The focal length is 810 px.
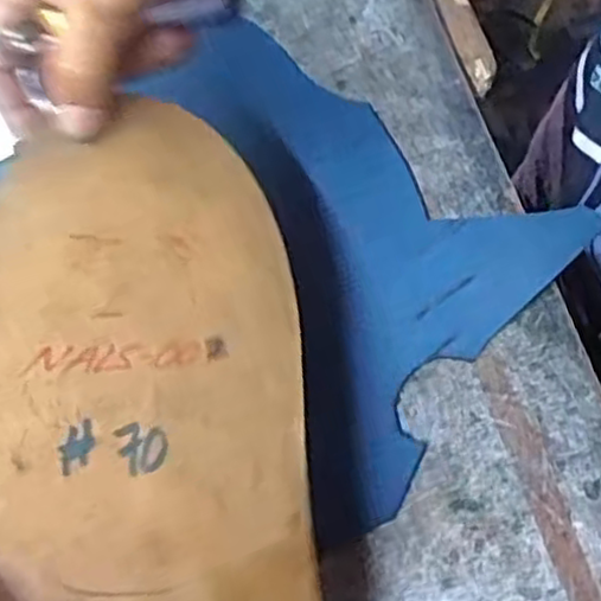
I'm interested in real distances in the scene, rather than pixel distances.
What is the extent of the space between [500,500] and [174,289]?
20.1 cm

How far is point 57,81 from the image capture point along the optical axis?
35.1cm

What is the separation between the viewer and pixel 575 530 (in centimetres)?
40.7

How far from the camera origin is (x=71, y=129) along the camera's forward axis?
14.38 inches

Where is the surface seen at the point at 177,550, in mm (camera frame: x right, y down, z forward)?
(-48, 101, 334)

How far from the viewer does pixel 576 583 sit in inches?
15.79

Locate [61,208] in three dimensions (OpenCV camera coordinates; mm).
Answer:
(-98, -38, 355)

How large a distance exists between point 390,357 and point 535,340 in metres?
0.08

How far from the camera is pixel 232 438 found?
14.05 inches

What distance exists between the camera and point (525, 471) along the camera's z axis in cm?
41.7

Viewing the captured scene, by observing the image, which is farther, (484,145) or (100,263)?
(484,145)

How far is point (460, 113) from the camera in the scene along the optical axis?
459mm

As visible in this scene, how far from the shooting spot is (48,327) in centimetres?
34.1

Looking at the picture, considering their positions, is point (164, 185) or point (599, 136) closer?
point (164, 185)

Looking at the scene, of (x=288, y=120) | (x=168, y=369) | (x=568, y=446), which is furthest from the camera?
(x=288, y=120)

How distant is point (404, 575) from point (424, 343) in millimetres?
123

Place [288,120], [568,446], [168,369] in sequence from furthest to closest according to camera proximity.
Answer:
[288,120] > [568,446] > [168,369]

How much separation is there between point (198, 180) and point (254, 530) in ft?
0.52

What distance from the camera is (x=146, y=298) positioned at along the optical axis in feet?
1.18

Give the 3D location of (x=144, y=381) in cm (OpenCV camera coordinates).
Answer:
(-6.4, 3.4, 34.9)

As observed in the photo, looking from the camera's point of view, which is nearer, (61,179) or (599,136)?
(61,179)

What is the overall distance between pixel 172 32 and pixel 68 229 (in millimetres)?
101

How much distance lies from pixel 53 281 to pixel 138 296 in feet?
0.11
